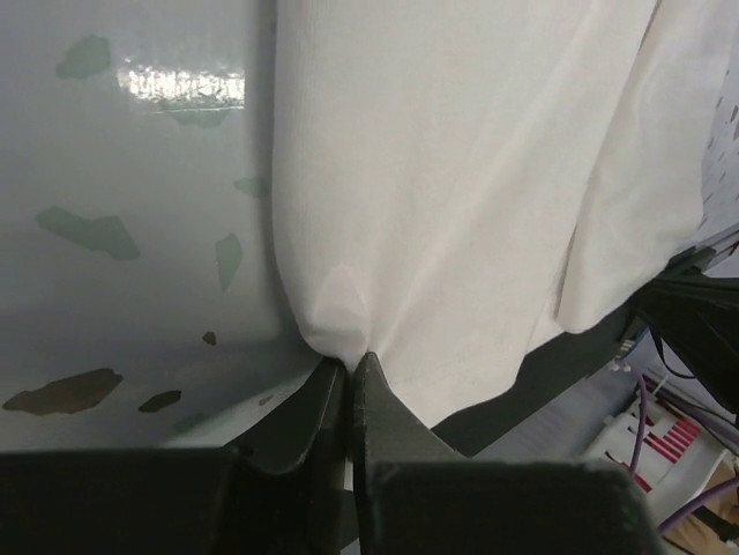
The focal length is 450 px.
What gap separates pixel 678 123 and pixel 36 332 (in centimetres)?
25.6

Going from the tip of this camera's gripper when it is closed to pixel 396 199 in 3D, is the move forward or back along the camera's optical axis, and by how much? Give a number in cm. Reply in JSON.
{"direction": "back", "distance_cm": 2.2}

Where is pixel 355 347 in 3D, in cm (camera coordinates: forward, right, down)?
(13.3, -0.6, 2.0)

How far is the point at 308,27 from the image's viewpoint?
8.7 centimetres

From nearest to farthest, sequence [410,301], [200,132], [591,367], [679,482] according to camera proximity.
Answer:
[200,132] < [410,301] < [591,367] < [679,482]

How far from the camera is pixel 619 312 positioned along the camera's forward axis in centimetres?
39.1

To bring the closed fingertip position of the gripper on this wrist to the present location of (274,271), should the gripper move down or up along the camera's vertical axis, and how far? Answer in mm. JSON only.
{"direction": "up", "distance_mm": 27}

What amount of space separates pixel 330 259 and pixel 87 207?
56 mm

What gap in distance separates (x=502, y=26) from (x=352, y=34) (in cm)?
5.0

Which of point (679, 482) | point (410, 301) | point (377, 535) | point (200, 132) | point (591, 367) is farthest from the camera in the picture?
point (679, 482)

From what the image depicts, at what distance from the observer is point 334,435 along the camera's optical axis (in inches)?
3.09

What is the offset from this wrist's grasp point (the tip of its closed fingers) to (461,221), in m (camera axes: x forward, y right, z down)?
(0.000, 0.036, -0.044)

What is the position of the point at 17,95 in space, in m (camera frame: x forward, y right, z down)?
(0.066, -0.053, -0.027)

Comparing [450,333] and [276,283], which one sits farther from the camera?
[450,333]

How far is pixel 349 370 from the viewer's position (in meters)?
0.121

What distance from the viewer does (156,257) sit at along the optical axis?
0.309 ft

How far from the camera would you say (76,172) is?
2.99 inches

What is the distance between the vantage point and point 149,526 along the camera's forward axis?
0.029 meters

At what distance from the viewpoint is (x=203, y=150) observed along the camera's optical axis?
0.088 m

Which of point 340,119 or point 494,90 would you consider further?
point 494,90

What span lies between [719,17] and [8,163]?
272 millimetres

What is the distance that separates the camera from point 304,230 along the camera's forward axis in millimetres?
109

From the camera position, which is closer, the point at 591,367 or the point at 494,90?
the point at 494,90

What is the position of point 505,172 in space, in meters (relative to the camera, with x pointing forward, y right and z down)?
(0.151, 0.043, -0.036)

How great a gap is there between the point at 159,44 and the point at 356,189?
0.054m

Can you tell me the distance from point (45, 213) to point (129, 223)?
0.014m

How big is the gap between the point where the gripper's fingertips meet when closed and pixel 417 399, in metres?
0.036
